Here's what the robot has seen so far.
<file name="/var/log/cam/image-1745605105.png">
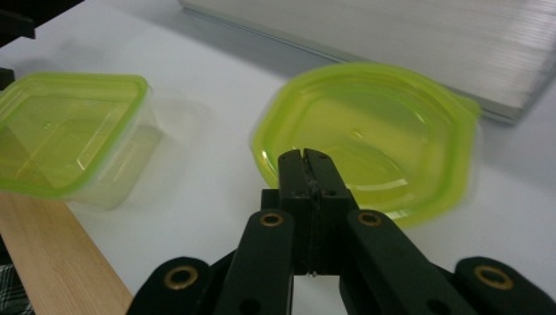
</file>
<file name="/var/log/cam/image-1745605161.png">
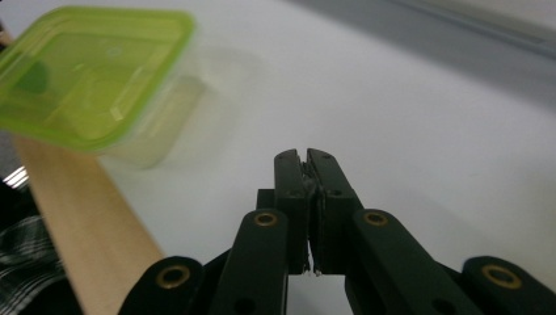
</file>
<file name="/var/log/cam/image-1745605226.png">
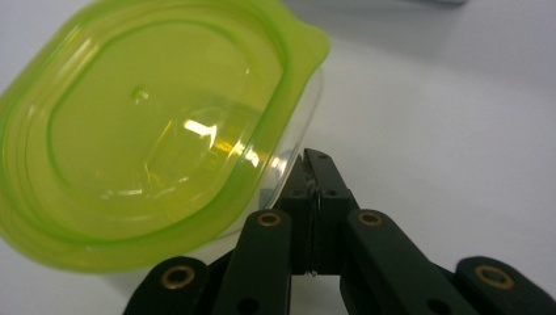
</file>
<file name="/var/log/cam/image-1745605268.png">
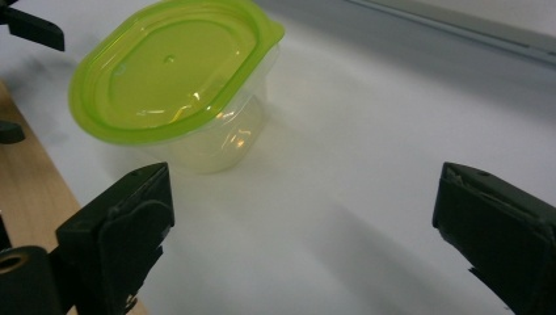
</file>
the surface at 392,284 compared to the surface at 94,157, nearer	the surface at 392,284
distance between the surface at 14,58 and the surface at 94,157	203 mm
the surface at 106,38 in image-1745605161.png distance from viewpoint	225 mm
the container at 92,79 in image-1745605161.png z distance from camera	237 mm
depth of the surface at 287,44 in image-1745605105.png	297 mm
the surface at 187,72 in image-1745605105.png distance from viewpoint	303 mm
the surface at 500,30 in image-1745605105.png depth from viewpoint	235 mm
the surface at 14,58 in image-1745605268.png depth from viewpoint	302 mm
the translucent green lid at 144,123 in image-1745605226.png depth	165 mm
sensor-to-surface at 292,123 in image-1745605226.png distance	137 mm
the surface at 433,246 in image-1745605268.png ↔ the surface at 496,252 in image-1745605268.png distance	74 mm
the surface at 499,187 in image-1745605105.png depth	180 mm
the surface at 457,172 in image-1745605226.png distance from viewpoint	121 mm
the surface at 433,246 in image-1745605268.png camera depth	132 mm
